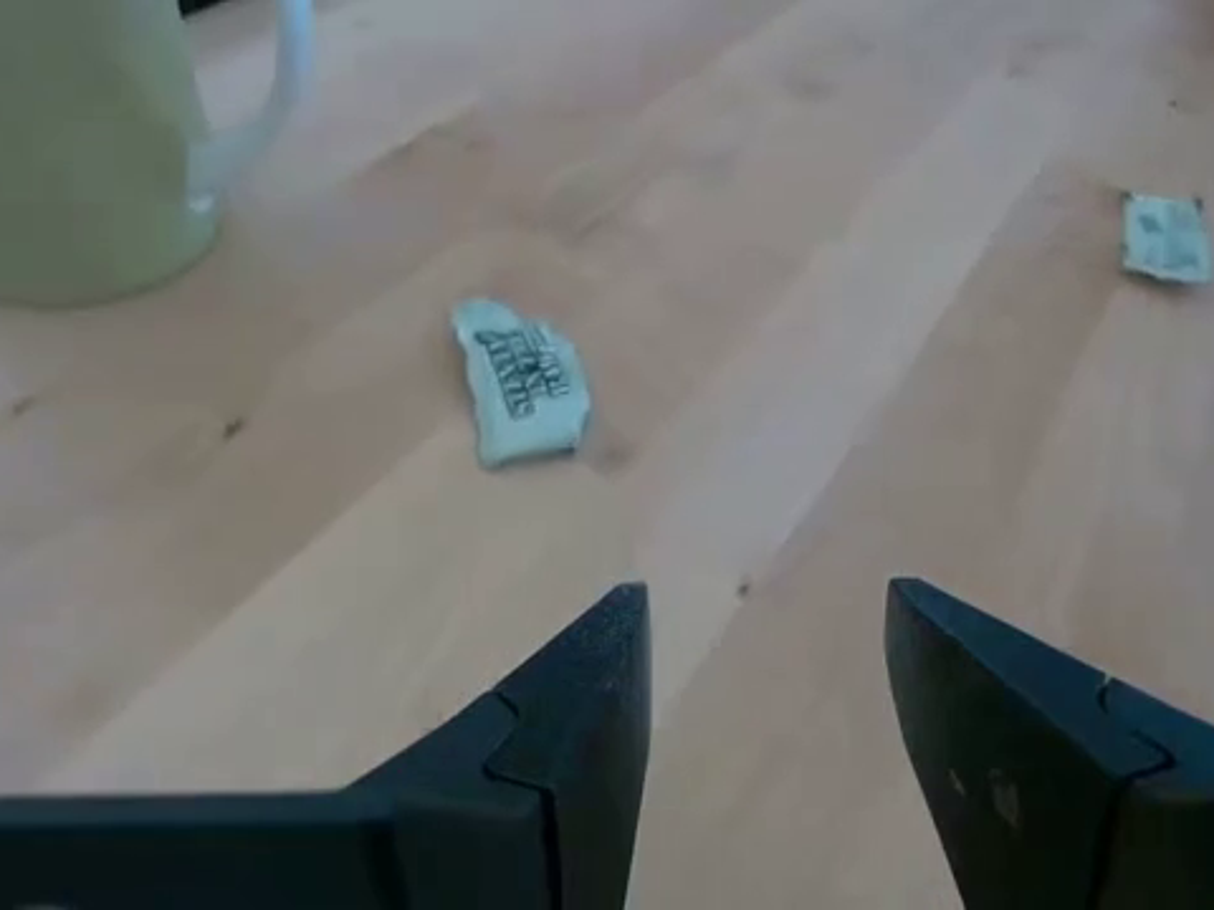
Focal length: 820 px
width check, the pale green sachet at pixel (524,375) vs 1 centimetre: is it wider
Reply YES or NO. YES.
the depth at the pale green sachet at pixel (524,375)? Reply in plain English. The pale green sachet at pixel (524,375) is at a depth of 22.4 centimetres.
